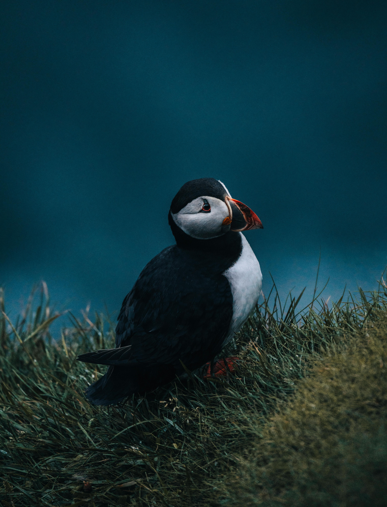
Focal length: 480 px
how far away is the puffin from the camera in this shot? Close to 424 millimetres.
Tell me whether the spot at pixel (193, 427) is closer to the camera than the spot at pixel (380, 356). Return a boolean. False
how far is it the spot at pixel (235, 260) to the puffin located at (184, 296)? About 62 millimetres apart.
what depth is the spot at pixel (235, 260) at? About 449 millimetres.
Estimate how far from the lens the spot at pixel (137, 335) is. I'd say 435 millimetres.
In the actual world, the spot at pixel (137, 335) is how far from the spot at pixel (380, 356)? Looks like 209 millimetres.
